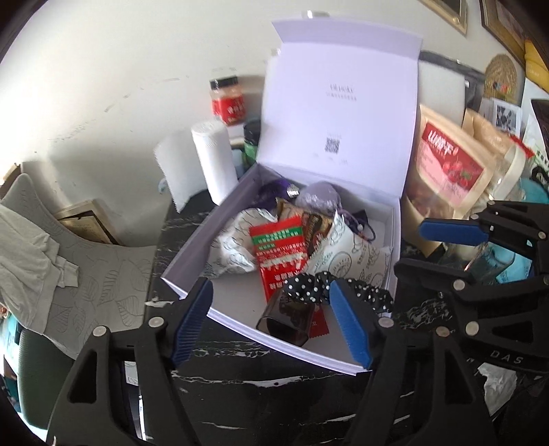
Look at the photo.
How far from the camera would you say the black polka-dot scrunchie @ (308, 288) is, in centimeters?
Close to 17.5cm.
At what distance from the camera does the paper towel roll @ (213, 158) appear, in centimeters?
28.5cm, roughly.
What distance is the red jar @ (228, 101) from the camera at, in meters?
Looks like 0.380m.
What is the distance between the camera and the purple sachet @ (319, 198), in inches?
Roughly 10.6in from the viewpoint.
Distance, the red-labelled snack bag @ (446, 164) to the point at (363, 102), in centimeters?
The distance is about 14.3cm.
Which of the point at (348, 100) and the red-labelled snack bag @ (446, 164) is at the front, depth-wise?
the red-labelled snack bag @ (446, 164)
